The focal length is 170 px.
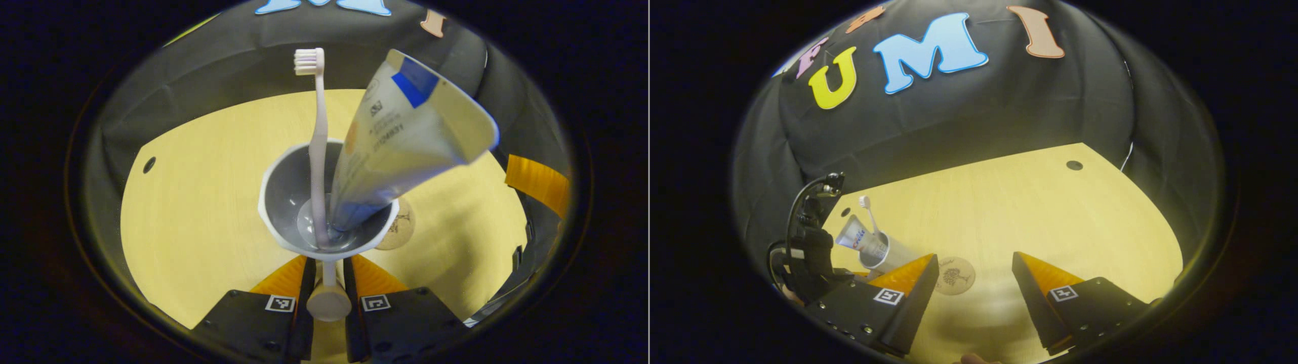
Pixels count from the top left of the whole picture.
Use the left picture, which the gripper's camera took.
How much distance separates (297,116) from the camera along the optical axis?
319 mm

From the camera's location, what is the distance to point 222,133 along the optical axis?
282 mm

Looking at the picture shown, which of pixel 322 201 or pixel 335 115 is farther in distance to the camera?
pixel 335 115

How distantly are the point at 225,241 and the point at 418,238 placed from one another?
27.0 centimetres

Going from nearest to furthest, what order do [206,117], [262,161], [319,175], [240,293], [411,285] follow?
[240,293] < [319,175] < [411,285] < [262,161] < [206,117]

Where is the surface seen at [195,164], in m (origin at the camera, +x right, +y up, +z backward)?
(-0.251, 0.053, -0.236)

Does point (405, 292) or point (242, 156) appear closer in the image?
point (405, 292)

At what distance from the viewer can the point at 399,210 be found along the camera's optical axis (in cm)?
21.6

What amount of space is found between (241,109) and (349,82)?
34.1 cm

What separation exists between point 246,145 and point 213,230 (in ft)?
0.586

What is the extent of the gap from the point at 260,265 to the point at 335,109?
1.244ft

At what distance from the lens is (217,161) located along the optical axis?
0.797 feet

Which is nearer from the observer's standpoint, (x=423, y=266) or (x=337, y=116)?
(x=423, y=266)

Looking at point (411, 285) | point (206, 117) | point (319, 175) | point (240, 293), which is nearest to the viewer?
point (240, 293)

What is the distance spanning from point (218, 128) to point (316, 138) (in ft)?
1.090

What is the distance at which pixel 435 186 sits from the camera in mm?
249

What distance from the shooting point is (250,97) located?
1.246 ft

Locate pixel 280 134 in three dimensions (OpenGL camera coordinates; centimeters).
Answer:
(-8.6, 11.7, -28.6)

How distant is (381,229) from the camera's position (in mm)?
85

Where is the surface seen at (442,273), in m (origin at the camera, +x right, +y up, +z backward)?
(0.180, -0.149, -0.167)

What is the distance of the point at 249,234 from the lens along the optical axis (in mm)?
187

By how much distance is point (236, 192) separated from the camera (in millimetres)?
216

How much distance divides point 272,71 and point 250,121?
207 millimetres
